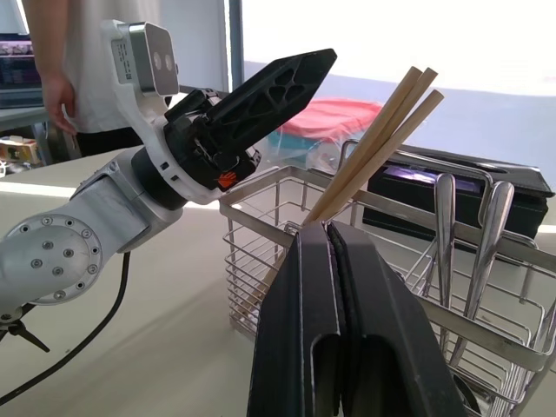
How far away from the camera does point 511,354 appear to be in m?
0.151

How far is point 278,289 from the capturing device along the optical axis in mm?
71

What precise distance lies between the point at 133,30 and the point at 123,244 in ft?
0.413

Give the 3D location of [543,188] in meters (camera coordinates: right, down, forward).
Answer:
(0.336, -0.025, 0.426)

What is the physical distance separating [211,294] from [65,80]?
79.4 cm

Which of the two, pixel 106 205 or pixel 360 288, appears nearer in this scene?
pixel 360 288

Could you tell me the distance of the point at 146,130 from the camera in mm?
195

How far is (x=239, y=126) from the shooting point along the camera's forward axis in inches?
7.54

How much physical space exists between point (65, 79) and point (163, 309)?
789 millimetres

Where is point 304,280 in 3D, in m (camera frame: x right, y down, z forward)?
(0.006, 0.014, 0.067)

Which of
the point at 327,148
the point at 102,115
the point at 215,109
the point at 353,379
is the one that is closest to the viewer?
the point at 353,379

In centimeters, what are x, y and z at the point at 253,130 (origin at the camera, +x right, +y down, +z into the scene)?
(-1.3, -4.4, 19.2)

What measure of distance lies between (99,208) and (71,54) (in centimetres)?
87.1

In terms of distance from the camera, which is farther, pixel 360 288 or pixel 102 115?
pixel 102 115

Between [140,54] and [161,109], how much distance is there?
0.034 m

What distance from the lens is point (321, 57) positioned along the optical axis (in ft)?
0.579

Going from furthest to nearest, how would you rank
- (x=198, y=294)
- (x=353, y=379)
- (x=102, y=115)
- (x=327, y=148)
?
1. (x=102, y=115)
2. (x=327, y=148)
3. (x=198, y=294)
4. (x=353, y=379)

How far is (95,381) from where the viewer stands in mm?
269

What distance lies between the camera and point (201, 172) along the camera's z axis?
20.8 cm

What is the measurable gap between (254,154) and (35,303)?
0.164 m

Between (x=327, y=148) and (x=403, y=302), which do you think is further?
(x=327, y=148)

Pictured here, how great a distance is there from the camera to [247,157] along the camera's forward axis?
217mm

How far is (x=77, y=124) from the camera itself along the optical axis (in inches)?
36.46
